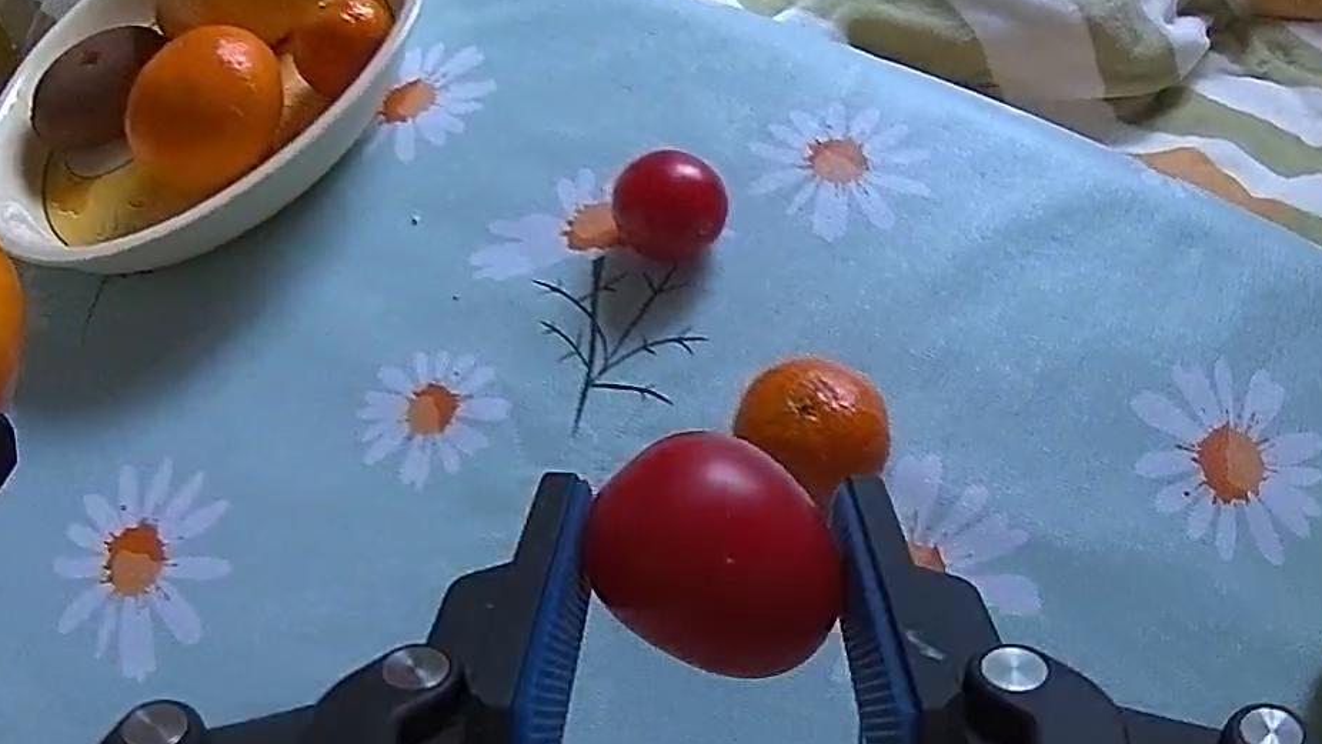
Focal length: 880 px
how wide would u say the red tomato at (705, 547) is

34 millimetres

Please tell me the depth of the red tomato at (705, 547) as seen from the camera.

102 millimetres

